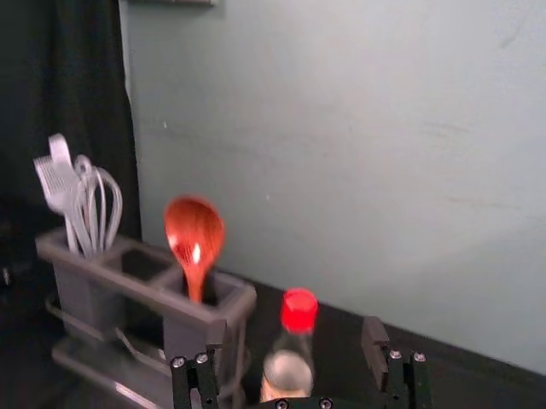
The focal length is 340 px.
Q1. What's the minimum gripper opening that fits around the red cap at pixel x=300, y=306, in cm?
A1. Best guess: 3.0 cm.

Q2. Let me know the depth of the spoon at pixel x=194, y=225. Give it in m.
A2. About 0.323 m.

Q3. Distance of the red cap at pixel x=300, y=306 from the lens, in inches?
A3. 11.2 in.

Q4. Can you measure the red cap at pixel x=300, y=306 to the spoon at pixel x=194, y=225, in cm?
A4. My estimate is 12.5 cm.

